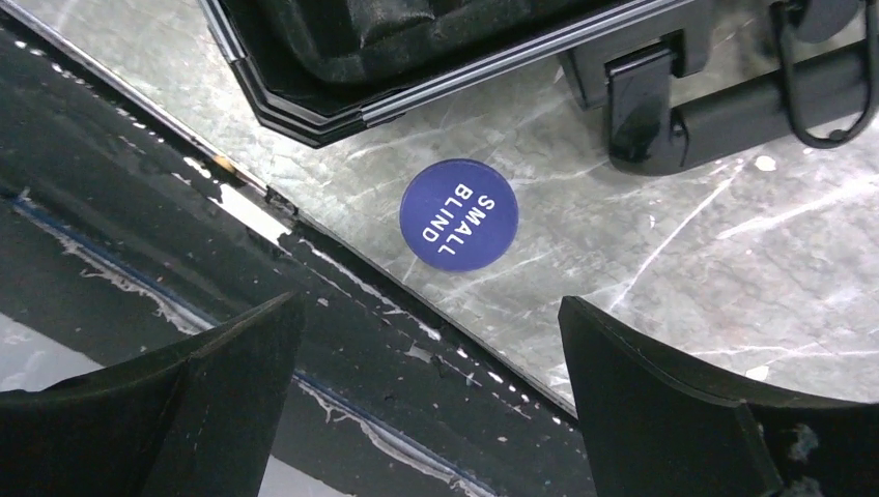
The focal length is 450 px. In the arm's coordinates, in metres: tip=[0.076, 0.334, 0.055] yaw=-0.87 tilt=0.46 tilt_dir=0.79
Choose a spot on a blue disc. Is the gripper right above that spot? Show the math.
Blue disc: pixel (459, 209)
Going straight down, the gripper lands at: (439, 251)
Error right in the picture: about 0.008 m
Error up in the picture: about 0.018 m
Picture right, in the arm's axes = (cos(yaw), sin(yaw)) = (cos(-0.87), sin(-0.87)) = (0.645, -0.764)
Picture up, in the arm's axes = (-sin(yaw), cos(yaw)) = (0.764, 0.645)
Move = error right * picture right + error up * picture up = 0.008 * (0.645, -0.764) + 0.018 * (0.764, 0.645) = (0.019, 0.005) m
Goal = tip + move = (0.076, 0.334) + (0.019, 0.005) = (0.095, 0.339) m
Length of the move = sqrt(0.019^2 + 0.005^2) = 0.01965 m
Lined up (within 0.02 m)? 0.01965 < 0.02, so yes
